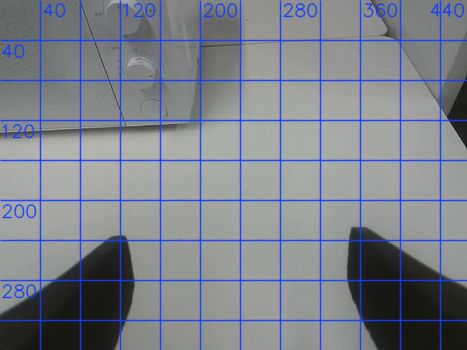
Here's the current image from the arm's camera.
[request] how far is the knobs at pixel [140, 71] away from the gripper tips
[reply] 36.7 cm
